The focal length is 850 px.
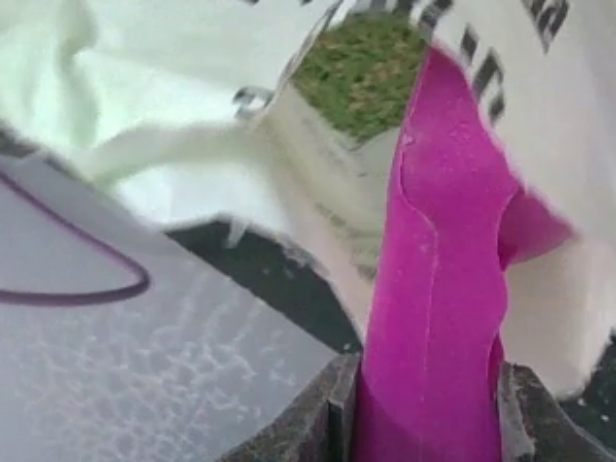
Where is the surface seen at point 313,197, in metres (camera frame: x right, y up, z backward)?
(0.002, 0.006, -0.167)

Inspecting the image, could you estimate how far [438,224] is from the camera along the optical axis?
147 millimetres

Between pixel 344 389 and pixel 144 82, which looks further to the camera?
pixel 144 82

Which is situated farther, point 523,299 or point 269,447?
point 523,299

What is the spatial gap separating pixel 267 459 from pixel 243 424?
0.499 m

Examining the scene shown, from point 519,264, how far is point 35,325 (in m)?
0.554

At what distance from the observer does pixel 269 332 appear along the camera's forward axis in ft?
1.747

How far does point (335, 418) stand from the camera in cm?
11.6

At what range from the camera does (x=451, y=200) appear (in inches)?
5.92

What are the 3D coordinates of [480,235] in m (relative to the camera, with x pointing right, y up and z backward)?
(0.030, -0.001, -0.146)

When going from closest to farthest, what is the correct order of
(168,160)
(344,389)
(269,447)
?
(269,447), (344,389), (168,160)

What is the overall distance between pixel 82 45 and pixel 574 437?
115 millimetres

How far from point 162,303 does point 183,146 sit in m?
0.431

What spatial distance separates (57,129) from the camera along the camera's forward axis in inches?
6.30

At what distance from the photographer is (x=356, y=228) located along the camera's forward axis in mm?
172

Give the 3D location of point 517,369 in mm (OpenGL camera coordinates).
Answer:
(33, -22, -129)

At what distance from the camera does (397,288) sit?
0.139 m

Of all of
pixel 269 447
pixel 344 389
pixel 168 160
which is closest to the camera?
pixel 269 447

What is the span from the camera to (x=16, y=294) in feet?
2.115

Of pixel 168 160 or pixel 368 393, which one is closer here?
pixel 368 393

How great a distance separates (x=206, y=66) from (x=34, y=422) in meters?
0.629

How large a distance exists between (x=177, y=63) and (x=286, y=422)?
7.4cm

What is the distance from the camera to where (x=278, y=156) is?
16.0 centimetres
